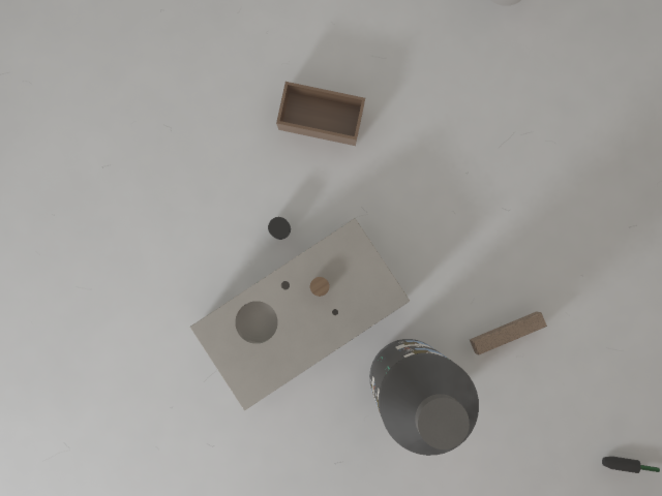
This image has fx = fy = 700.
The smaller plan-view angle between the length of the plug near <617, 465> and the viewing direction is 80 deg.
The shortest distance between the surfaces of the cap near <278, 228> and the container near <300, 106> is 75 mm.
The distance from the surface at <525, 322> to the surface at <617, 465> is 141 mm.
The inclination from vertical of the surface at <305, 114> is 90 deg.
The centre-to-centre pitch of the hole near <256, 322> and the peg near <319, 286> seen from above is 58 mm.
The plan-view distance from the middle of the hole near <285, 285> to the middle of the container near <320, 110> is 147 mm.
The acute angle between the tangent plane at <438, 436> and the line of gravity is 90 deg.
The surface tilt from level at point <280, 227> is 0 deg.
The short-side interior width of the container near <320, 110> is 31 mm.
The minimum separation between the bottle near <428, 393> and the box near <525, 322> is 28 mm.
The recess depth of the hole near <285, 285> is 8 mm.
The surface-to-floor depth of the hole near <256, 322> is 15 mm.
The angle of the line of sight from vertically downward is 2 deg.
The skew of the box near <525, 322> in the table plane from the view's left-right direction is 23 deg.
